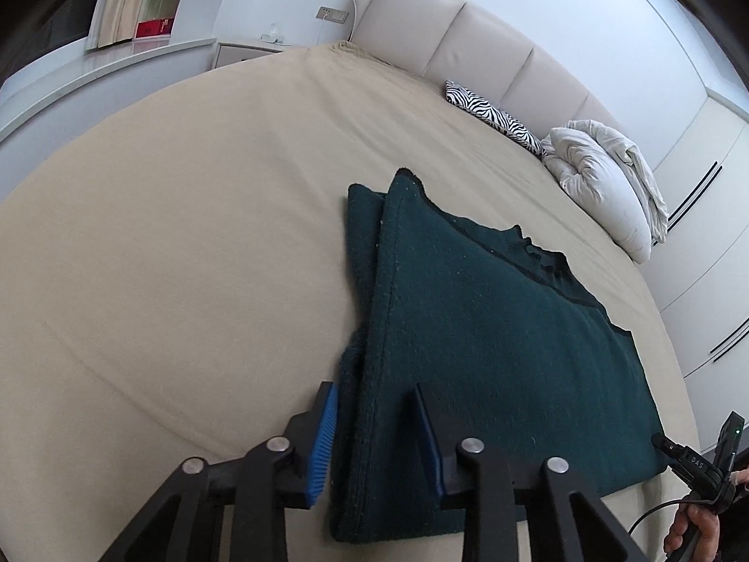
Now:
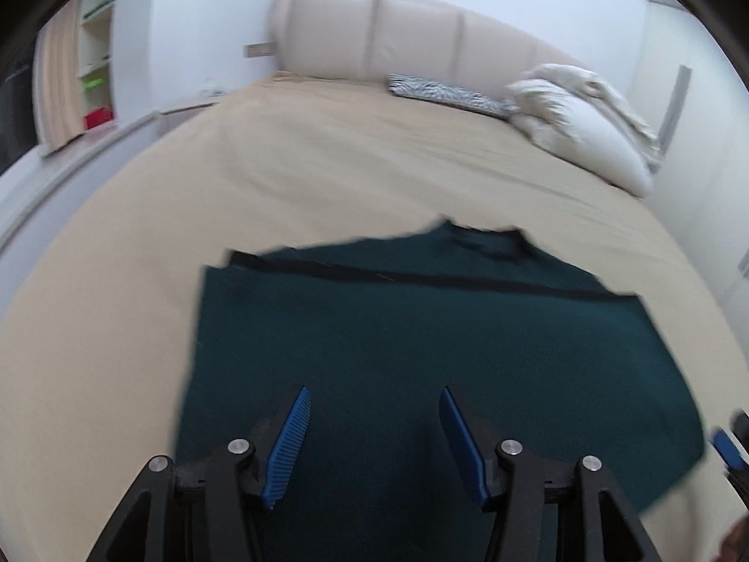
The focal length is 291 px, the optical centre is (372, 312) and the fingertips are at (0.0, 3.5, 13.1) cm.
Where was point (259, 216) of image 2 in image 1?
[377, 166]
